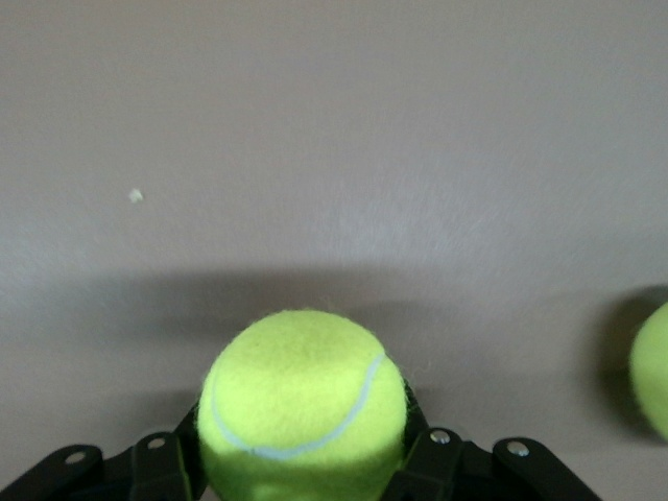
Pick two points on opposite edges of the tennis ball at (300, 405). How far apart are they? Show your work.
Actual size ≈ 6.0 cm
Edge pixels: (199, 405), (405, 405)
Size in pixels = 405 − 199 = 206 px
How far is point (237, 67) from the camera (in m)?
0.178
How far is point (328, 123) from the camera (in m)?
0.177
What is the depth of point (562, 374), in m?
0.171
